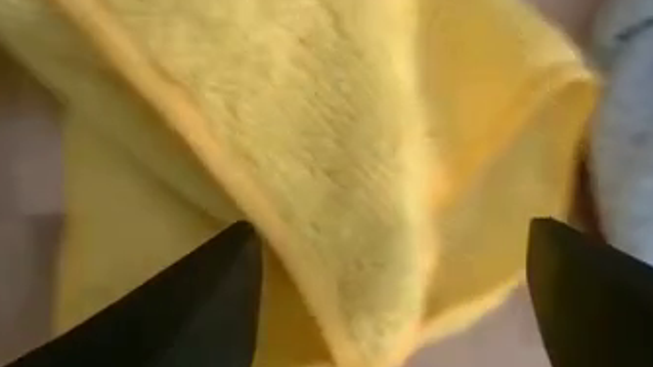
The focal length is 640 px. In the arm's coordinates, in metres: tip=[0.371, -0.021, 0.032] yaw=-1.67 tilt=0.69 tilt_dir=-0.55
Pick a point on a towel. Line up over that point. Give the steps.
Towel: pixel (350, 176)
Spot straight below the gripper: (370, 252)
Gap right in the picture ~ -0.004 m
Gap up in the picture ~ 0.014 m
Picture right, in the arm's axes = (cos(yaw), sin(yaw)) = (cos(-1.67), sin(-1.67)) = (-0.099, -0.995)
Picture up, in the arm's axes = (-sin(yaw), cos(yaw)) = (0.995, -0.099)
Move = gap right * picture right + gap up * picture up = -0.004 * (-0.099, -0.995) + 0.014 * (0.995, -0.099) = (0.014, 0.003) m
Target = tip + move = (0.371, -0.021) + (0.014, 0.003) = (0.385, -0.018) m
Distance to move = sqrt(0.014**2 + 0.003**2) = 0.014 m
Already lined up (within 0.02 m)? 0.014 < 0.02, so yes
